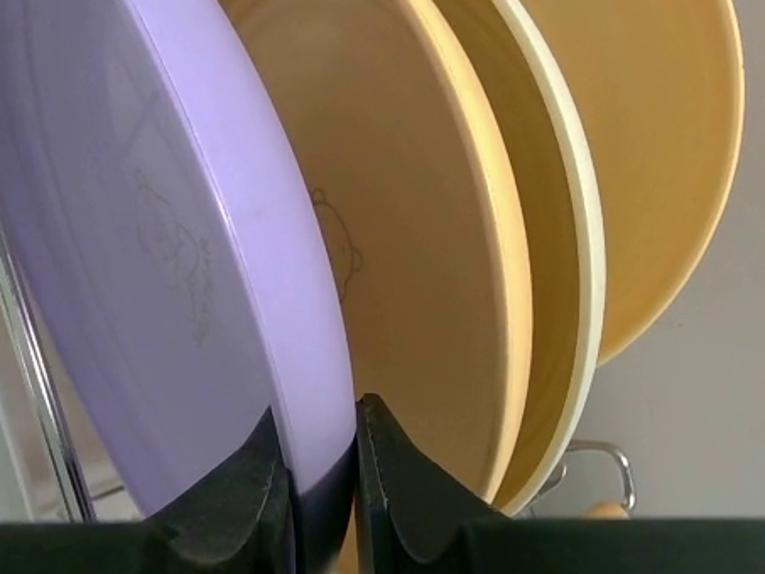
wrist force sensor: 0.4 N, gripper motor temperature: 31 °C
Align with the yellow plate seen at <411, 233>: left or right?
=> Right
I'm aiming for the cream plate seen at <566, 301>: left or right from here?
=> Right
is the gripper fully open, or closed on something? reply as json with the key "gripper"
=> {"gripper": "closed on something"}
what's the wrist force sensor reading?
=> 0.4 N
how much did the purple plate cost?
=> can't tell from the photo
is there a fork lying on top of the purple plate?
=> no, there isn't
